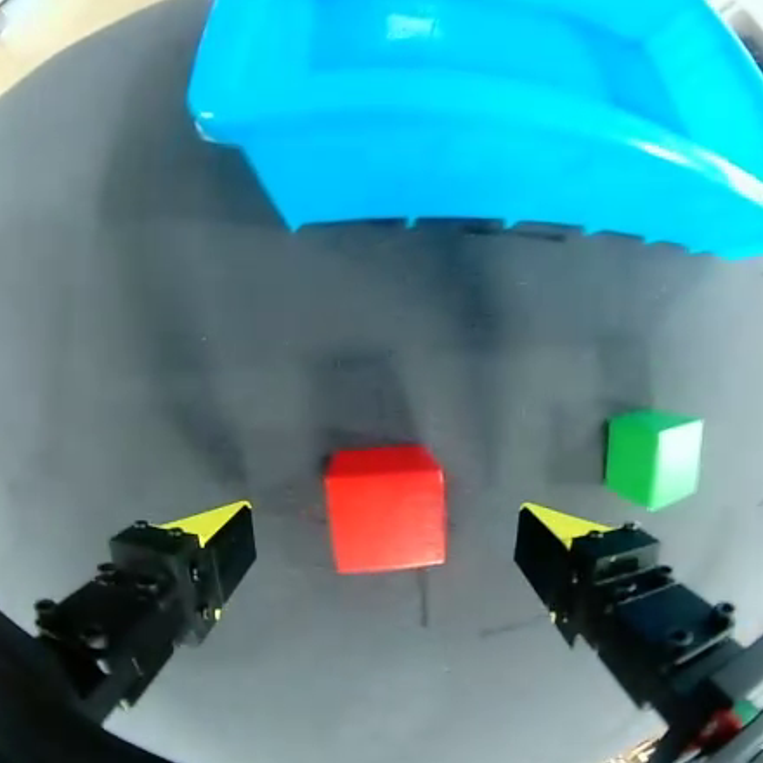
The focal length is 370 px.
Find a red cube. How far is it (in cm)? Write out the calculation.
Pixel: (385, 493)
Endpoints: (328, 513), (444, 505)
Apparent size = √((444 − 328)² + (513 − 505)²) = 116 px
Actual size ≈ 3.0 cm
Distance = focal length × actual size / apparent size = 370 × 3.0 / 116 = 9.6 cm
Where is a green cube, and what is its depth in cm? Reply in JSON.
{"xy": [654, 446], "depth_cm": 9.6}
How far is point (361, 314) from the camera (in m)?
0.11
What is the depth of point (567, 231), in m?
0.12
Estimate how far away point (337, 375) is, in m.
0.11
